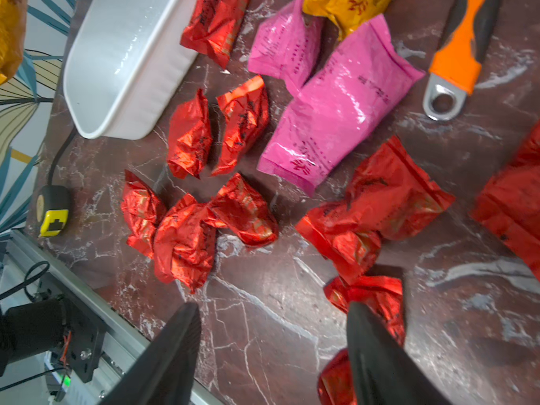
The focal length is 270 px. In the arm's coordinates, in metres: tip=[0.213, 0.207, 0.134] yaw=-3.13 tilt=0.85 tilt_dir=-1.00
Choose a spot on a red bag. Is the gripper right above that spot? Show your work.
Red bag: pixel (370, 296)
Going straight down, the gripper lands at: (343, 279)
Error right in the picture ≈ 0.012 m
Error up in the picture ≈ -0.012 m
Picture right, in the arm's axes = (cos(yaw), sin(yaw)) = (cos(-3.13), sin(-3.13)) = (-1.000, -0.012)
Picture up, in the arm's axes = (-sin(yaw), cos(yaw)) = (0.012, -1.000)
Move = error right × picture right + error up × picture up = 0.012 × (-1.000, -0.012) + (-0.012) × (0.012, -1.000) = (-0.012, 0.012) m
Target = tip + move = (0.213, 0.207) + (-0.012, 0.012) = (0.201, 0.219) m
Length of the move = √((-0.012)² + 0.012²) = 0.017 m
Lined up (within 0.02 m)? 0.017 < 0.02, so yes
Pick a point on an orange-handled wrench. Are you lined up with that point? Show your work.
Orange-handled wrench: pixel (473, 21)
Going straight down, the gripper lands at: (343, 279)
Error right in the picture ≈ 0.087 m
Error up in the picture ≈ 0.150 m
Picture right, in the arm's axes = (cos(yaw), sin(yaw)) = (cos(-3.13), sin(-3.13)) = (-1.000, -0.012)
Picture up, in the arm's axes = (-sin(yaw), cos(yaw)) = (0.012, -1.000)
Move = error right × picture right + error up × picture up = 0.087 × (-1.000, -0.012) + 0.150 × (0.012, -1.000) = (-0.085, -0.151) m
Target = tip + move = (0.213, 0.207) + (-0.085, -0.151) = (0.128, 0.056) m
Length of the move = √((-0.085)² + (-0.151)²) = 0.173 m
Lined up (within 0.02 m)? 0.173 ≥ 0.02, so no
